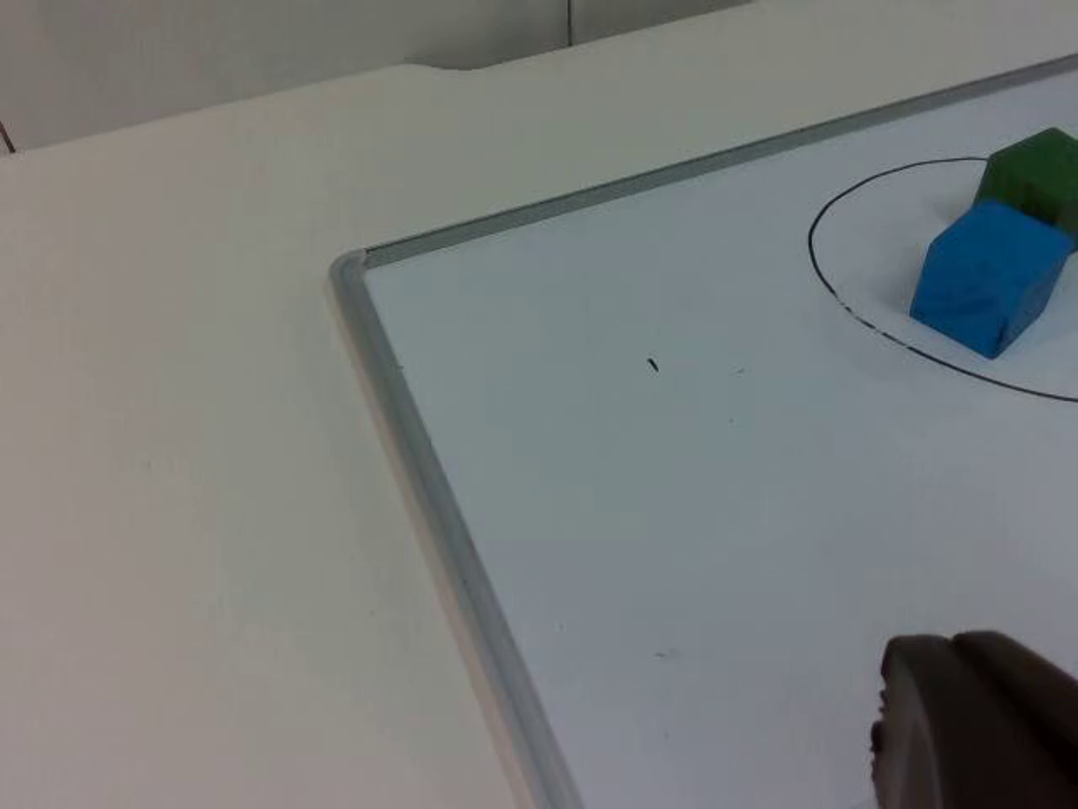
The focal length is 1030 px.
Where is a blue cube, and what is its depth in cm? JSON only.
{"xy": [989, 273], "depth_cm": 49.7}
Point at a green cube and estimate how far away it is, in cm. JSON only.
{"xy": [1031, 176], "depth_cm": 53.8}
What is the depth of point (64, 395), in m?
0.53
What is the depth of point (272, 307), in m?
0.57
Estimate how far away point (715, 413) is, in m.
0.51
